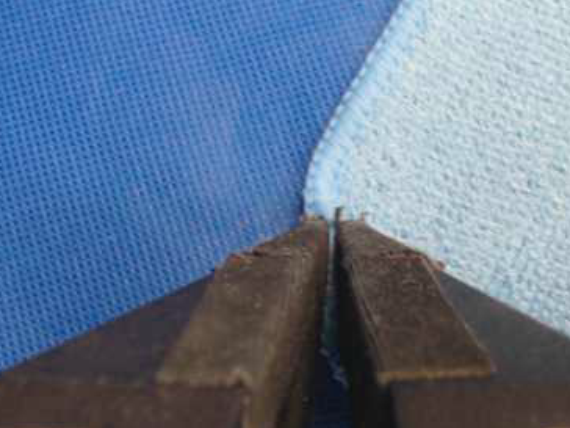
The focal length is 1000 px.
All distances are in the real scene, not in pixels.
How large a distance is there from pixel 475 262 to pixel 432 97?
28 mm

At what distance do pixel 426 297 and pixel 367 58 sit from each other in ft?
0.207

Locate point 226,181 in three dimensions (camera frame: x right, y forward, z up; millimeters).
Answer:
(-9, 159, 5)

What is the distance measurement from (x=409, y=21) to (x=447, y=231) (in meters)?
0.036

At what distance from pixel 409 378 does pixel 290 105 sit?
0.277 feet

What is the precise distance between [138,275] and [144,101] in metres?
0.029

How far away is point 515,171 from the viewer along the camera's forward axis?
152mm

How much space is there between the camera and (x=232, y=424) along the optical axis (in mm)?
75

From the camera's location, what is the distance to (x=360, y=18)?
164mm

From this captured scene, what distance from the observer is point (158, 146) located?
0.162 metres

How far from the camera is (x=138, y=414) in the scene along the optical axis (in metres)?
0.077

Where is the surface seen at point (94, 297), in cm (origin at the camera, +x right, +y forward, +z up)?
(-3.0, 15.6, -1.3)

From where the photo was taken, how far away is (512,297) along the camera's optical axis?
0.145 meters

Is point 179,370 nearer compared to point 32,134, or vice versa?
point 179,370

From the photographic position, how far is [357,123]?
0.157m

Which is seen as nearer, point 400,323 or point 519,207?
point 400,323

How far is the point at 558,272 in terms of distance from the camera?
14.6cm

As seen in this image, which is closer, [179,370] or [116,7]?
[179,370]

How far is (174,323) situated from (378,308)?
21 mm

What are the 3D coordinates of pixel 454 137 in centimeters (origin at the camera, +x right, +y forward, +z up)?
(2.6, 15.4, 1.2)

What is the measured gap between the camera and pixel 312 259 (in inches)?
4.94
